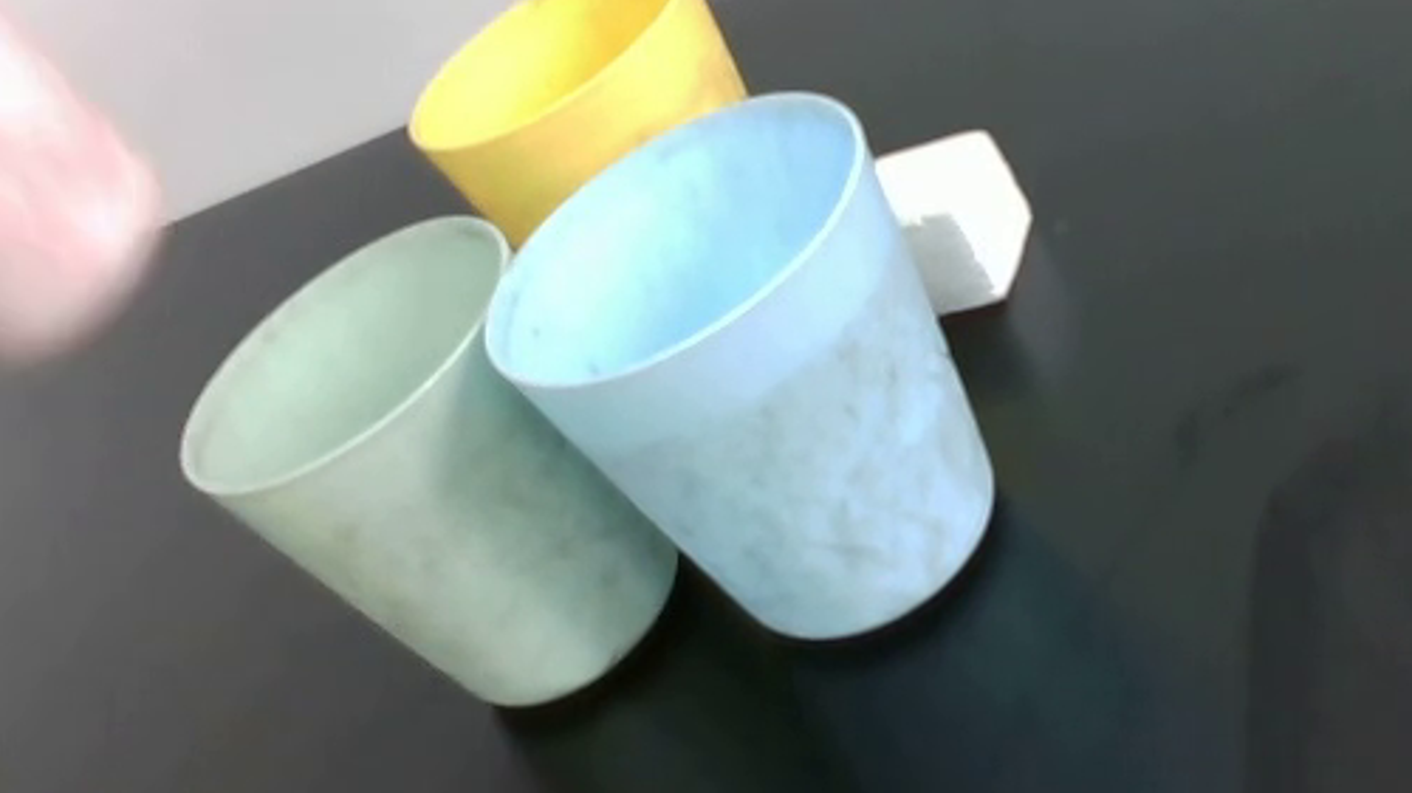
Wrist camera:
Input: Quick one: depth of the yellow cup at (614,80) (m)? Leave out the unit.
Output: 0.374
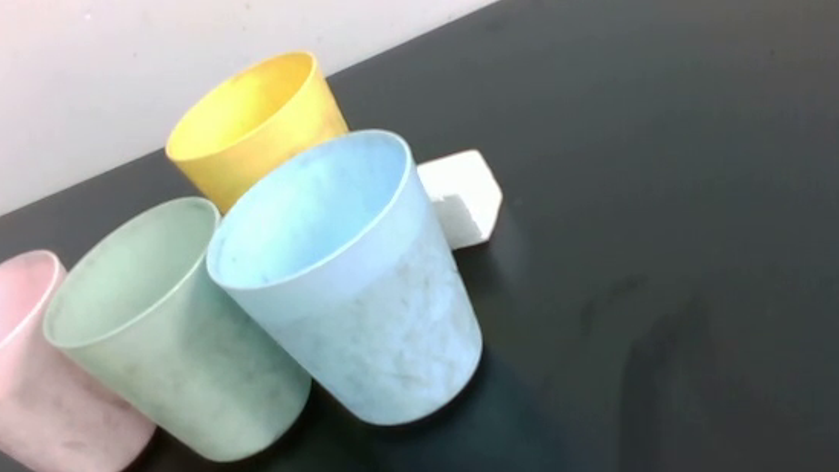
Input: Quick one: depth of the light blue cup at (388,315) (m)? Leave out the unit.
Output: 0.278
